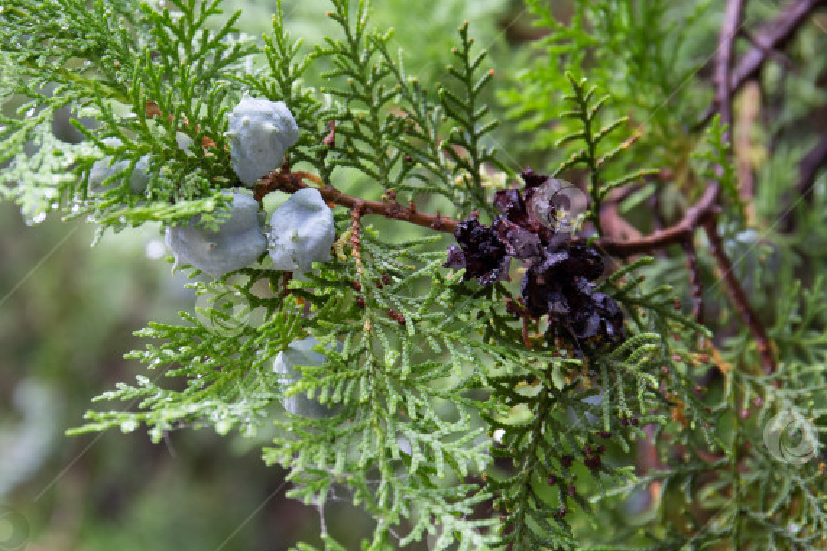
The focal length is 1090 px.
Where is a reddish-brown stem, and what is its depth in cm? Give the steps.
Location: (356, 201)
Edge pixels: (262, 180), (454, 226)
Span in pixels = √((454 − 262)² + (226 − 180)²) = 197 px
True span ≈ 3.5 cm
Distance = focal length × true span / span in pixels = 1090 × 3.5 / 197 = 19.4 cm
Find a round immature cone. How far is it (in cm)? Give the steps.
Location: (220, 240)
Edge pixels: (175, 255), (259, 226)
Span in pixels = √((259 − 175)² + (255 − 226)²) = 89 px
True span ≈ 1.5 cm
Distance = focal length × true span / span in pixels = 1090 × 1.5 / 89 = 18.4 cm
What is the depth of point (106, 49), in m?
0.188
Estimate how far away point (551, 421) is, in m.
0.192
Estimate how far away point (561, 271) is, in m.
0.187
